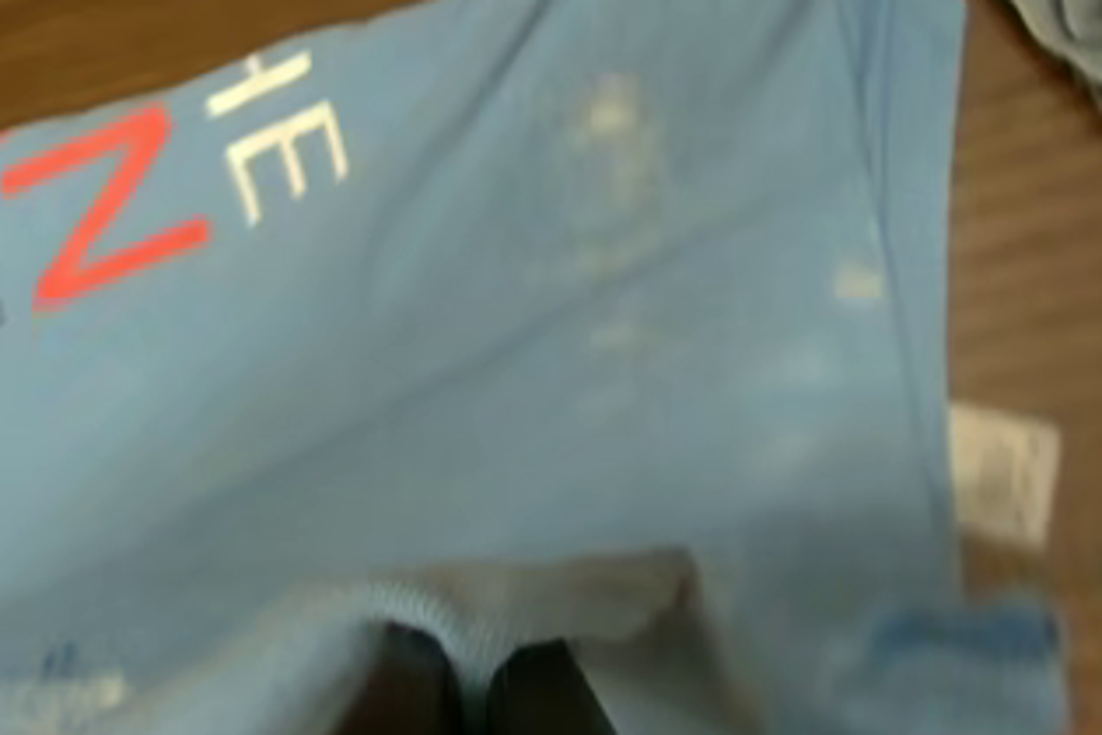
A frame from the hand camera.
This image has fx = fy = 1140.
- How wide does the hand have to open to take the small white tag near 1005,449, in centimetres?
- Around 2.1 centimetres
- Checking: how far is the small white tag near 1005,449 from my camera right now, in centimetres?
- Around 25.2 centimetres
